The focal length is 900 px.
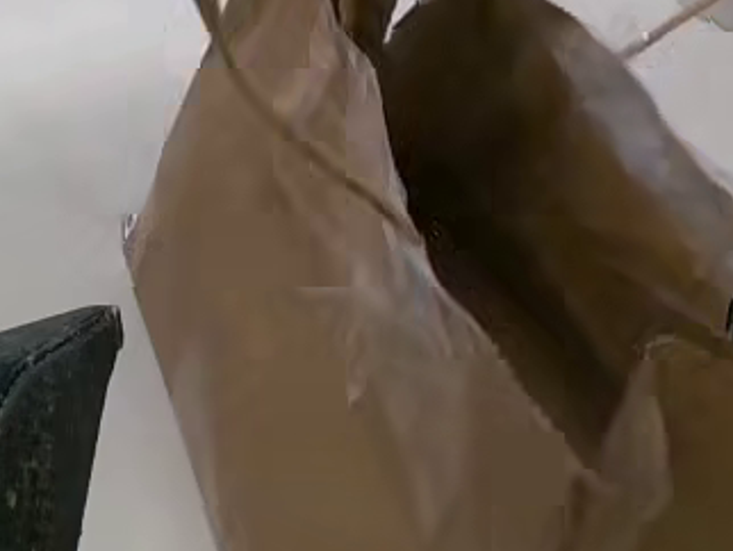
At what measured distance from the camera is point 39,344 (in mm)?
82

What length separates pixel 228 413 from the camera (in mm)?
225

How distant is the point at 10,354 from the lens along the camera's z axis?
0.08 metres

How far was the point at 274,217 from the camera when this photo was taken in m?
0.21

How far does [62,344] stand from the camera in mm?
85

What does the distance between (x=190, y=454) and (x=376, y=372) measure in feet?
0.36

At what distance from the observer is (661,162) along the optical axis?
21.9cm

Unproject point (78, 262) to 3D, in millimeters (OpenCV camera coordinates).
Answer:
(-106, -5, 326)

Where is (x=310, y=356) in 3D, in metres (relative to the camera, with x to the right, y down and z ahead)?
(-0.012, 0.017, 0.192)

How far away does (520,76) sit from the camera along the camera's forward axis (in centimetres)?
26.3

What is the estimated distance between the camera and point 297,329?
19.8cm

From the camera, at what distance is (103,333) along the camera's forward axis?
95 millimetres

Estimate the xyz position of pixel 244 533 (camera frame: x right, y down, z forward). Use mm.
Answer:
(-29, 62, 216)
